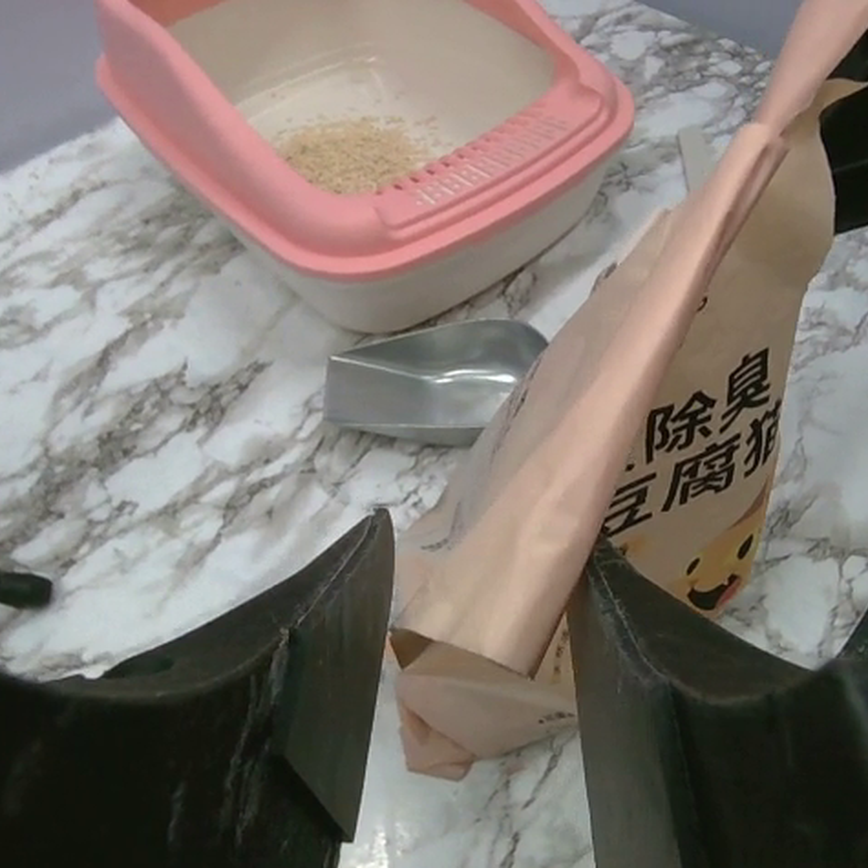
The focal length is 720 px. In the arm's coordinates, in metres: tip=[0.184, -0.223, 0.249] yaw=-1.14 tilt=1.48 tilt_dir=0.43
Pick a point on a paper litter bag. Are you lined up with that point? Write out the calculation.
Paper litter bag: pixel (578, 466)
Spot straight below the gripper: (498, 758)
Error right in the image ≈ 0.019 m
Error up in the image ≈ -0.002 m
Image right, in the arm's axes = (cos(yaw), sin(yaw)) = (cos(-1.14), sin(-1.14)) = (0.418, -0.909)
Image up, in the arm's axes = (-sin(yaw), cos(yaw)) = (0.909, 0.418)
Move = error right × image right + error up × image up = 0.019 × (0.418, -0.909) + (-0.002) × (0.909, 0.418) = (0.006, -0.018) m
New position = tip + move = (0.184, -0.223) + (0.006, -0.018) = (0.190, -0.241) m
Distance to move = √(0.006² + (-0.018)²) = 0.019 m
Lined up (within 0.02 m)? 0.019 < 0.02, so yes
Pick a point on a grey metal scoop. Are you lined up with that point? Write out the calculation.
Grey metal scoop: pixel (426, 384)
Spot straight below the gripper: (498, 758)
Error right in the image ≈ -0.047 m
Error up in the image ≈ 0.226 m
Image right, in the arm's axes = (cos(yaw), sin(yaw)) = (cos(-1.14), sin(-1.14)) = (0.418, -0.909)
Image up, in the arm's axes = (-sin(yaw), cos(yaw)) = (0.909, 0.418)
Move = error right × image right + error up × image up = -0.047 × (0.418, -0.909) + 0.226 × (0.909, 0.418) = (0.186, 0.137) m
New position = tip + move = (0.184, -0.223) + (0.186, 0.137) = (0.370, -0.086) m
Distance to move = √(0.186² + 0.137²) = 0.231 m
Lined up (within 0.02 m)? 0.231 ≥ 0.02, so no
